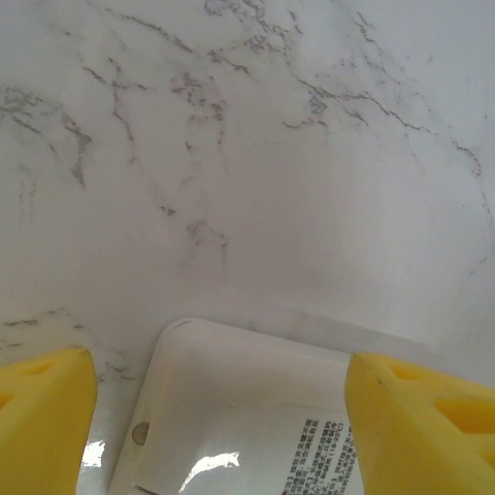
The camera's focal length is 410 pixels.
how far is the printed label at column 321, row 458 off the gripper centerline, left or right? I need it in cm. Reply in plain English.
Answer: The side offset from the fingertips to the printed label at column 321, row 458 works out to 2.5 cm right.
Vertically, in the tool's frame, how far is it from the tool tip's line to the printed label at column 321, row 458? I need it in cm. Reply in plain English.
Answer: On the wrist cam picture, the printed label at column 321, row 458 is away from where the fingers aim, vertically, by 2.4 cm down.
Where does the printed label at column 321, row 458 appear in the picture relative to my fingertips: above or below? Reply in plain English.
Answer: In the picture, the printed label at column 321, row 458 is below the fingertips.
